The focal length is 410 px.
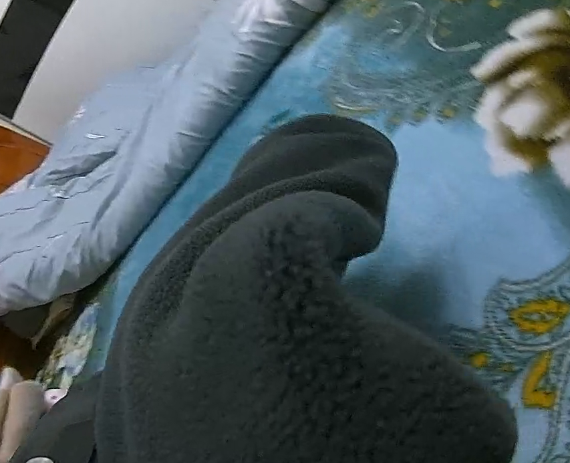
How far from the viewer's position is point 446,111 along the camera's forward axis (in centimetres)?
26.1

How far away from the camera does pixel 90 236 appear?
2.384ft

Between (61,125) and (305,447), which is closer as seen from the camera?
(305,447)

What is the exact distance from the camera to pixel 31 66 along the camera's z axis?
155.4 cm

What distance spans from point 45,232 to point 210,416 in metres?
0.91

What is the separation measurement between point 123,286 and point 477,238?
582 millimetres

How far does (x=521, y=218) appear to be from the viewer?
0.596 ft

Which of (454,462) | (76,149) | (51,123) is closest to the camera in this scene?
(454,462)

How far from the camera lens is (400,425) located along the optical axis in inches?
2.24

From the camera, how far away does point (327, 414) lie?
0.06 meters

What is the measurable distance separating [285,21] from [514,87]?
40.6cm

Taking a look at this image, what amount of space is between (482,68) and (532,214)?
0.13m

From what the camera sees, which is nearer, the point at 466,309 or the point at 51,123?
the point at 466,309

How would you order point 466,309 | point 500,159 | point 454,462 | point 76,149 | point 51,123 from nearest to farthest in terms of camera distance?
point 454,462 < point 466,309 < point 500,159 < point 76,149 < point 51,123

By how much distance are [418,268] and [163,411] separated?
0.593ft

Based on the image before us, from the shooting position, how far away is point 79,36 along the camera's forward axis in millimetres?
1523

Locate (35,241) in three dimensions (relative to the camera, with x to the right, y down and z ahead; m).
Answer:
(-0.550, 0.010, 0.795)

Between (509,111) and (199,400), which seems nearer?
(199,400)

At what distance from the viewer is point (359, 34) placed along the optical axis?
42.6 cm

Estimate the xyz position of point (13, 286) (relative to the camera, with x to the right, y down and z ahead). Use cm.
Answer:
(-57.6, 10.7, 73.4)

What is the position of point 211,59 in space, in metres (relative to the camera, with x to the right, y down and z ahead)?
(-0.112, -0.296, 0.654)

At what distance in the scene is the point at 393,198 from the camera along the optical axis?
0.26m

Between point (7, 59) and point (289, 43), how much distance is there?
167.4cm
